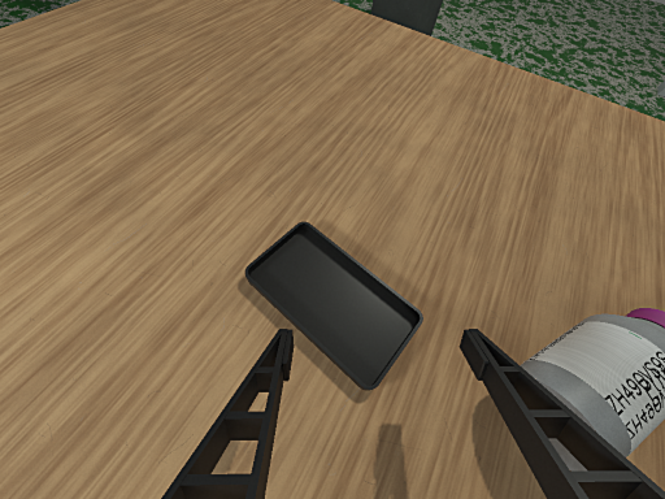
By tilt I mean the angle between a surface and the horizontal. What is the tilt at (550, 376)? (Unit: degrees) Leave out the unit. 51
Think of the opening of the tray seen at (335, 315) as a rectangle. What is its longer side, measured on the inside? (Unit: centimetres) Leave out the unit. 11
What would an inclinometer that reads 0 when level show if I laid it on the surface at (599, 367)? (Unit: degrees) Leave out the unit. 29
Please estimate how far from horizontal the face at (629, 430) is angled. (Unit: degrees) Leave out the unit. 26
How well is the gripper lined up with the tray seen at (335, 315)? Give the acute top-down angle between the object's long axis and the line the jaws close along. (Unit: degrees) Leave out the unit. 41
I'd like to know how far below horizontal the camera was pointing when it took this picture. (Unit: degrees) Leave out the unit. 60
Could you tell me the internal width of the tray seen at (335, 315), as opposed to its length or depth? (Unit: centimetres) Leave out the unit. 6
